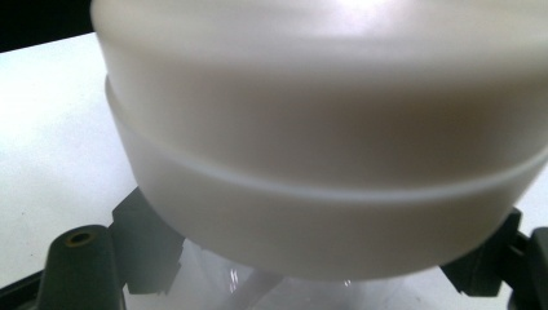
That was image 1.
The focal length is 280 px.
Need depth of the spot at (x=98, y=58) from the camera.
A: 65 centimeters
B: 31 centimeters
B
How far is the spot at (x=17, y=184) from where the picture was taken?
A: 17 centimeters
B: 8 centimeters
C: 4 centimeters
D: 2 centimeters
A
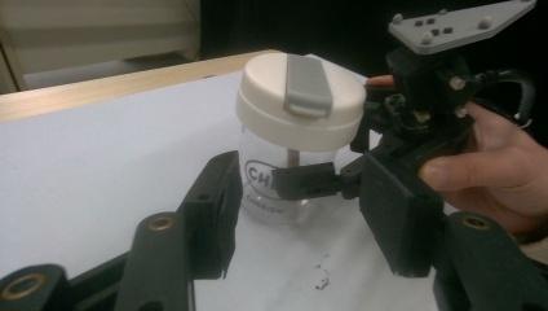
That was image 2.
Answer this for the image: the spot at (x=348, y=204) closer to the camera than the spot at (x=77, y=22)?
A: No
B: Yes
B
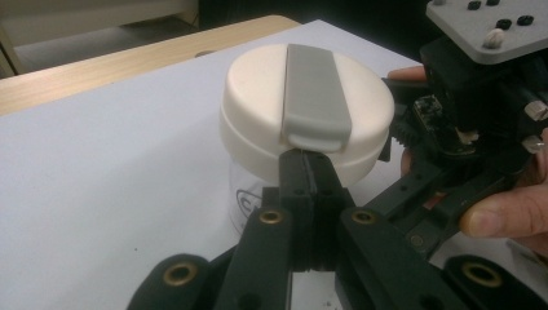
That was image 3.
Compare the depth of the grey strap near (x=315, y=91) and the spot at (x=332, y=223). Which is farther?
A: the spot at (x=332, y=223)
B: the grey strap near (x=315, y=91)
B
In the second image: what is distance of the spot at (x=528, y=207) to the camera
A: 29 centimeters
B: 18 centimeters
B
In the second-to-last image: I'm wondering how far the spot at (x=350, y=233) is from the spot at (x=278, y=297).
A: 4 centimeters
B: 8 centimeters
B
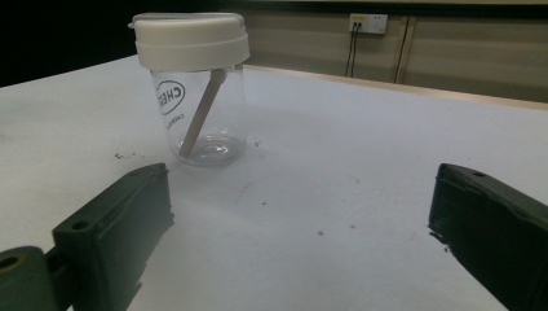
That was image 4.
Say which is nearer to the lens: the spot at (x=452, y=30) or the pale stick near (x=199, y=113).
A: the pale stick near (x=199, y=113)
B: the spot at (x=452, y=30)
A
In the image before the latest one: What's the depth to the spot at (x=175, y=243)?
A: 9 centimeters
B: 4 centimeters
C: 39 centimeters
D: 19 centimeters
D
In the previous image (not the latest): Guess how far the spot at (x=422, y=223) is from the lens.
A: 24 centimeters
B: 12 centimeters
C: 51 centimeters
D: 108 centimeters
B
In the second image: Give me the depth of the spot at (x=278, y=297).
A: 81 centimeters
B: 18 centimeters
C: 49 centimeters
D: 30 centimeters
B
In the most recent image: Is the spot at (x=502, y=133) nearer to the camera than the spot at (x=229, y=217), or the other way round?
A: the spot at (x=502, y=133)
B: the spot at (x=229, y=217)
B
